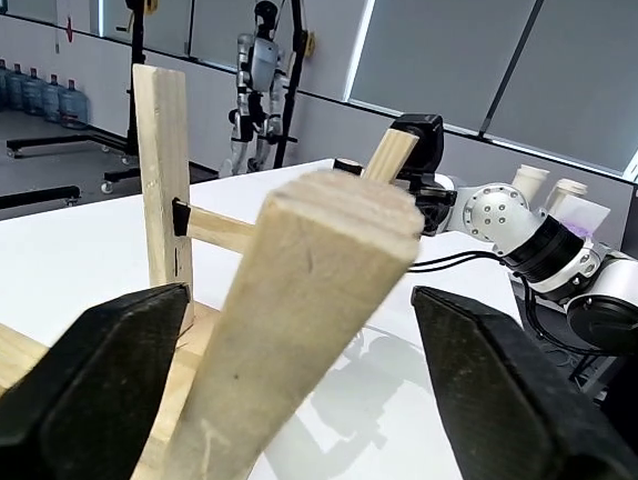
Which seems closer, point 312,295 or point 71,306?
point 312,295

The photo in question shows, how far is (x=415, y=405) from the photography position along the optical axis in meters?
0.331

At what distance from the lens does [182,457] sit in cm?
9.9

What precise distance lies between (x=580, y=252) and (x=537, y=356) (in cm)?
34.8

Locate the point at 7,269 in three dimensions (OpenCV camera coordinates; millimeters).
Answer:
(-335, 31, 350)

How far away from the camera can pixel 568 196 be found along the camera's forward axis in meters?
1.052

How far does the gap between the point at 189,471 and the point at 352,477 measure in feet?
0.637

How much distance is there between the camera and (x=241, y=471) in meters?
0.099

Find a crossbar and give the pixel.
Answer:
[221,229]

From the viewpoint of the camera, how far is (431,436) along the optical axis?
301mm

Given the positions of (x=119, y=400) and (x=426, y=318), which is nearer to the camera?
(x=119, y=400)

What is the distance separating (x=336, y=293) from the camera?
7.0cm

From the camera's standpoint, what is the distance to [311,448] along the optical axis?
25.9 centimetres

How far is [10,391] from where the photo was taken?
0.047 m

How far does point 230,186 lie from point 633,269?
2.312 feet

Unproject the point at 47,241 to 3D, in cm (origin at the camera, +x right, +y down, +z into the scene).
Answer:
(-34.2, 0.2, 41.5)

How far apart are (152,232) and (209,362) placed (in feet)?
0.615

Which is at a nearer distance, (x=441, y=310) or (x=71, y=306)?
(x=441, y=310)
